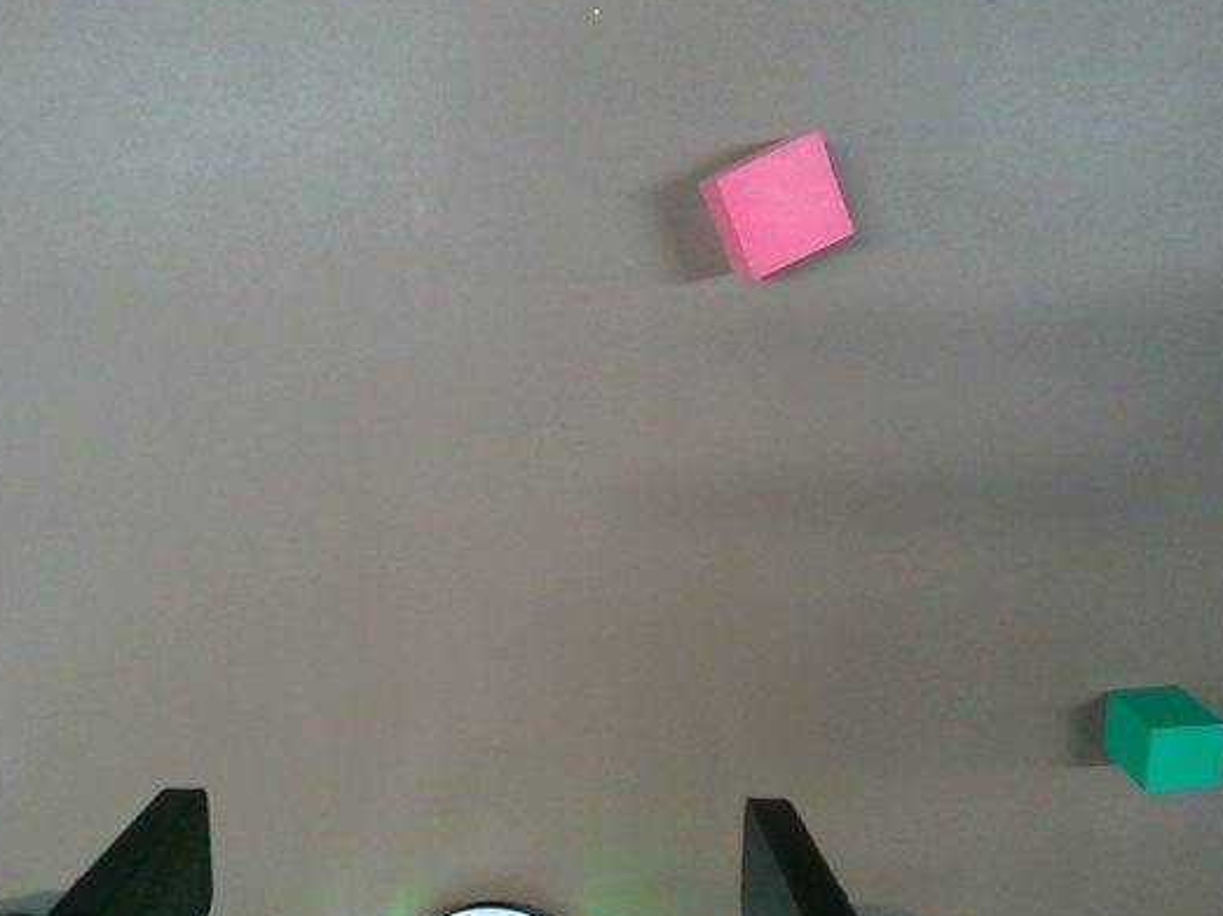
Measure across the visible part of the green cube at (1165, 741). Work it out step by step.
True size ≈ 7.1 cm
Endpoints: (1165, 687), (1165, 790)
Apparent size = 790 - 687 = 103 px
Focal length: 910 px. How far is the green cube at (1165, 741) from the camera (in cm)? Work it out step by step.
Distance = focal length · true size / apparent size = 910 · 7.1 / 103 = 62.7 cm
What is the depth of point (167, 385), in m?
0.59
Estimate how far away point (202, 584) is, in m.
0.63
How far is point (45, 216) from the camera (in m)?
0.56
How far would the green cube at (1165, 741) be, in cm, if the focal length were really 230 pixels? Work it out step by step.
Distance = focal length · true size / apparent size = 230 · 7.1 / 103 = 15.9 cm
